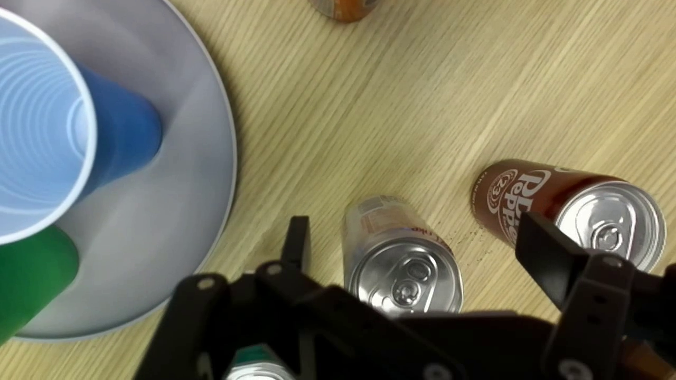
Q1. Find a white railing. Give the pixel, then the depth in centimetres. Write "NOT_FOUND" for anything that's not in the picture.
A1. NOT_FOUND

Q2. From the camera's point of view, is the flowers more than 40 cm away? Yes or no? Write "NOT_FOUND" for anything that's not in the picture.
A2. NOT_FOUND

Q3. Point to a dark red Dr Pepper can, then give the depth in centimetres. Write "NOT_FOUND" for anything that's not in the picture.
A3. (502,184), 23.8 cm

